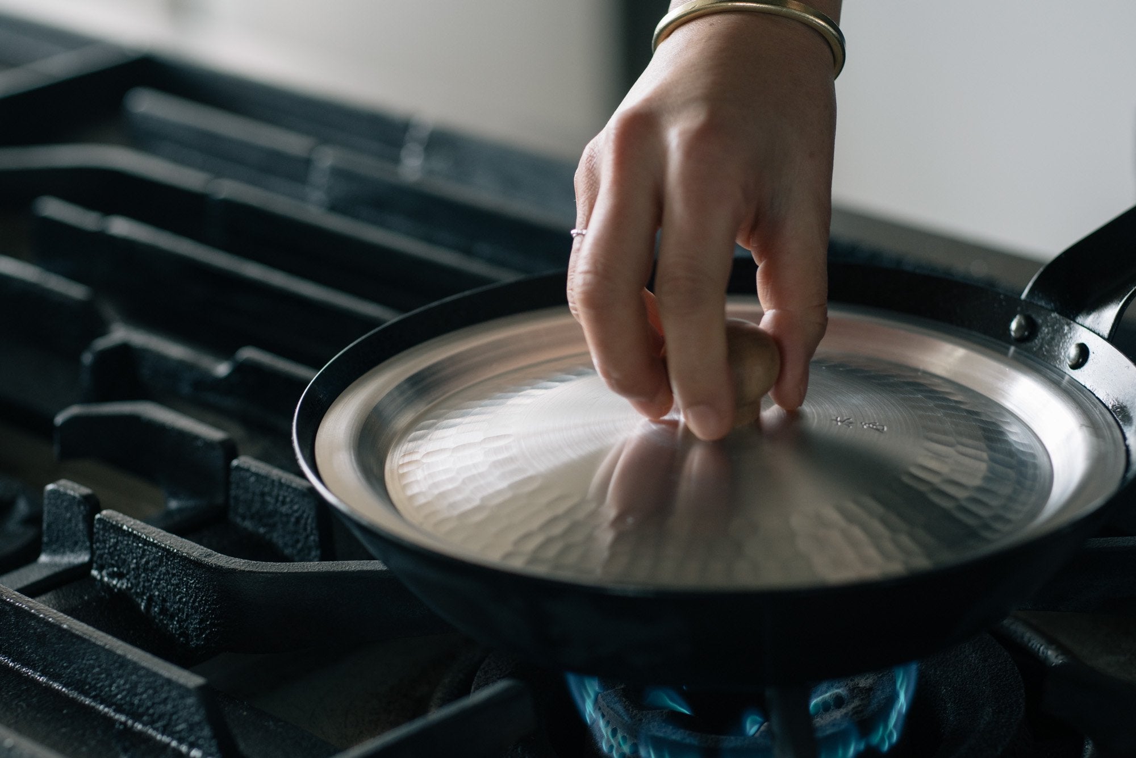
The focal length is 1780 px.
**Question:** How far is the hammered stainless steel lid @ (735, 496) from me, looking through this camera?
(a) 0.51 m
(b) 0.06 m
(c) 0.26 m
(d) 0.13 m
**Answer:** a

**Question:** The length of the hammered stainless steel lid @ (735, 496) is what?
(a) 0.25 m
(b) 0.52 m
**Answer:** a

